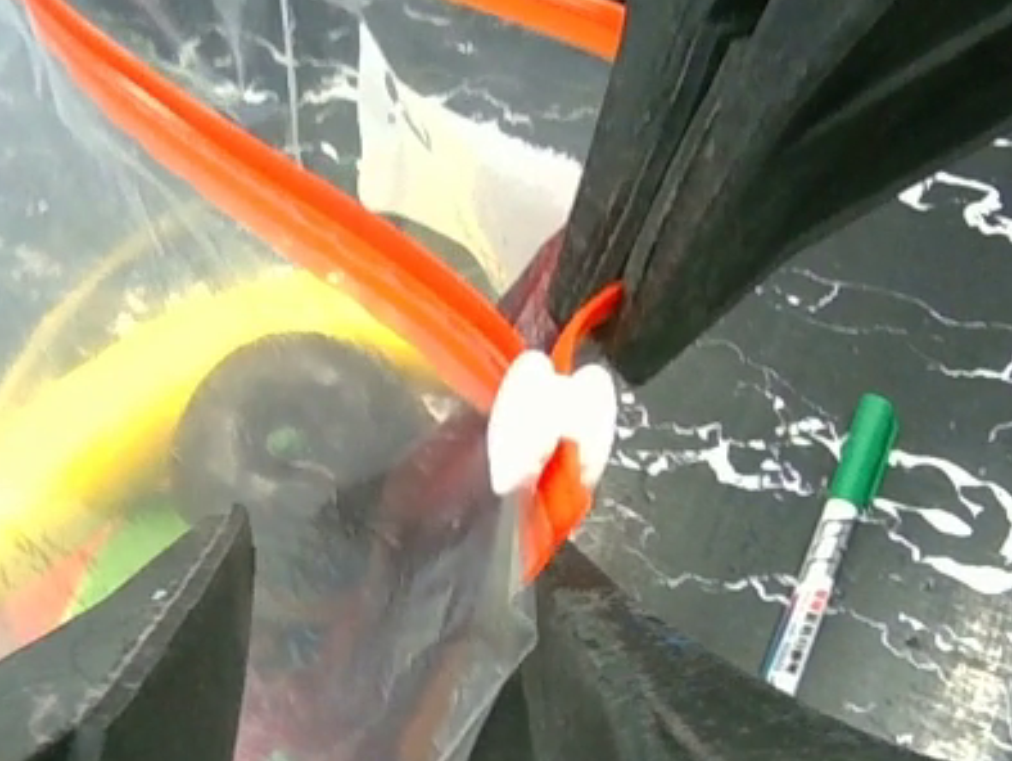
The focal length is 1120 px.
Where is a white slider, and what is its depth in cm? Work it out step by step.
Location: (556, 407)
Endpoints: (489, 419), (614, 436)
Size in pixels = sqrt((614 - 489)**2 + (436 - 419)**2) = 126 px
Actual size ~ 1.3 cm
Distance = focal length * actual size / size in pixels = 1120 * 1.3 / 126 = 11.6 cm
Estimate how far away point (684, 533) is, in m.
0.366
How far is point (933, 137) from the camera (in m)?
0.142
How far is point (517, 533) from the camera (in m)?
0.127
